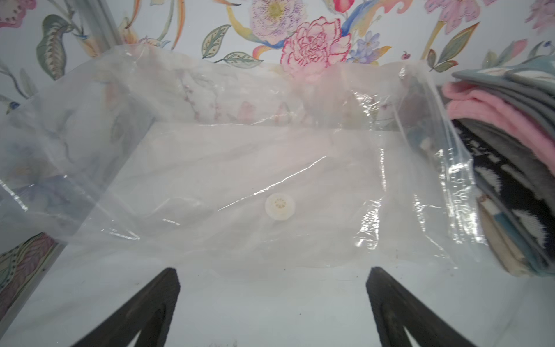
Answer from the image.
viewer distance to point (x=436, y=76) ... 0.489 metres
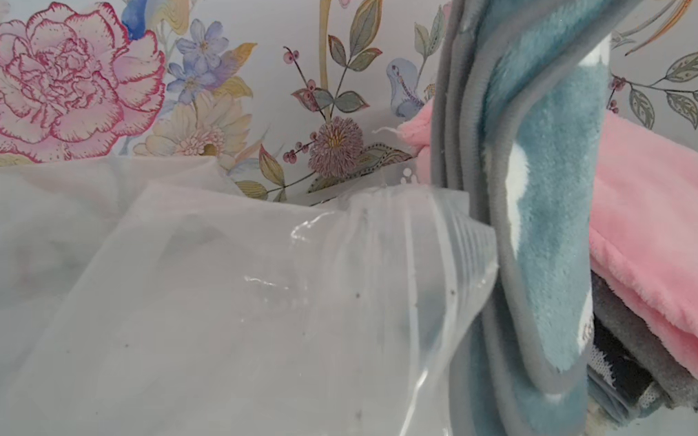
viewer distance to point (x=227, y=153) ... 0.538 metres
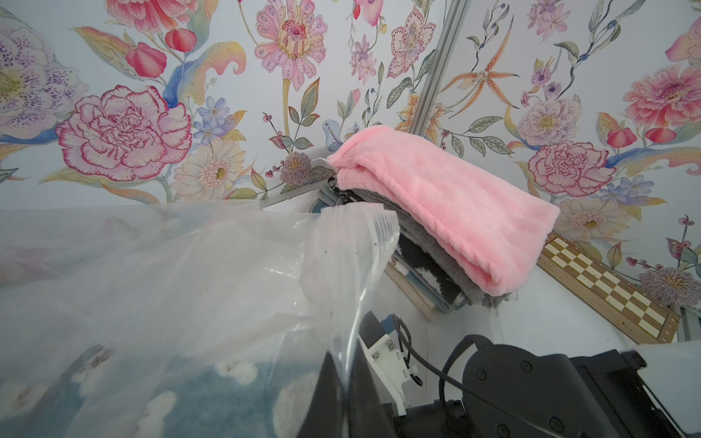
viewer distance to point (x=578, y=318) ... 0.459 metres
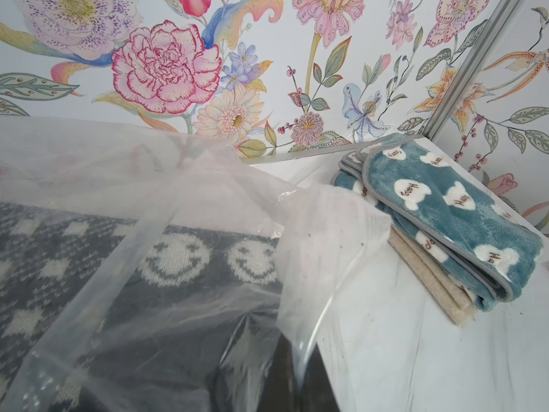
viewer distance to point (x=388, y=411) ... 0.287 metres
